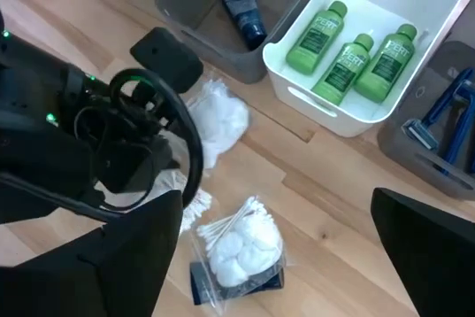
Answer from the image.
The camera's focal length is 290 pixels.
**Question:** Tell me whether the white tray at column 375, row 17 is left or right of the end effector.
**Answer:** Right.

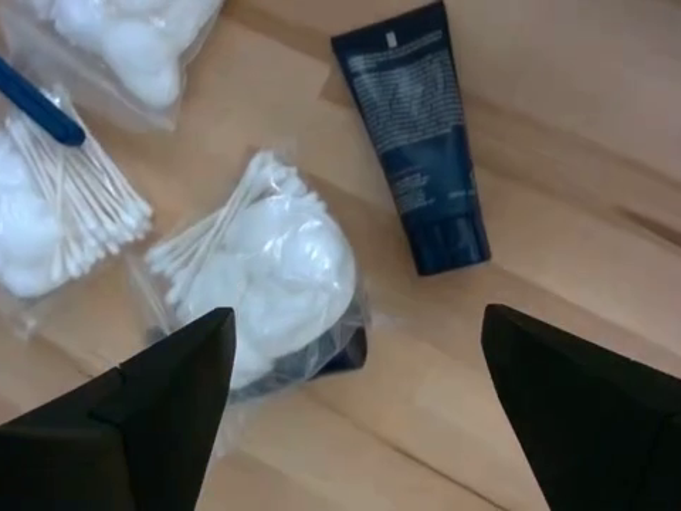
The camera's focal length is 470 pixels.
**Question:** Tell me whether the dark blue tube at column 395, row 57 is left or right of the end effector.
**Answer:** Right.

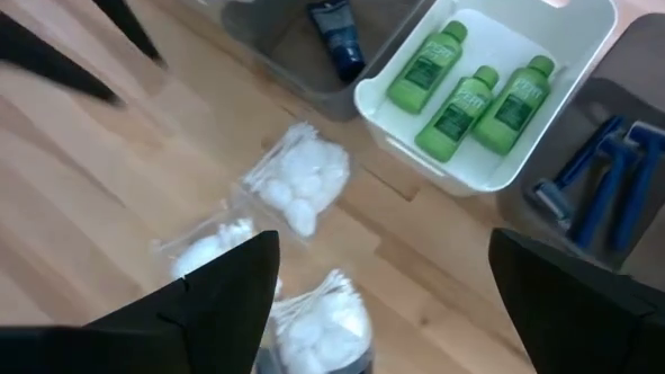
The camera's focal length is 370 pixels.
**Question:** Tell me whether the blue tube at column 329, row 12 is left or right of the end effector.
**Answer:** Left.

